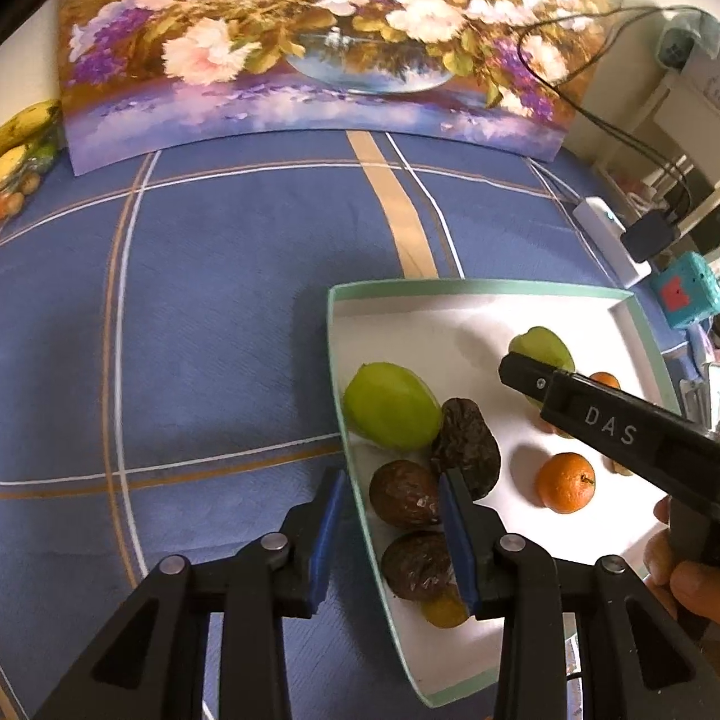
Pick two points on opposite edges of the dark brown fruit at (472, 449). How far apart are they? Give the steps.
Physical size ~ 3.4 cm
Endpoints: (434, 439), (499, 457)
Size in the image = sqrt((499 - 434)**2 + (457 - 439)**2) = 67 px
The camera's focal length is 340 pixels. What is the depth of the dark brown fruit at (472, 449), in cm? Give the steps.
Depth = focal length * physical size / size in the image = 340 * 3.4 / 67 = 17.3 cm
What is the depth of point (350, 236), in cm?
21.9
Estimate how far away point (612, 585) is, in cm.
5.4
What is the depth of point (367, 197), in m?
0.236
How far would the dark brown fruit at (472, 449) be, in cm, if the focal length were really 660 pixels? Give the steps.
Depth = focal length * physical size / size in the image = 660 * 3.4 / 67 = 33.5 cm
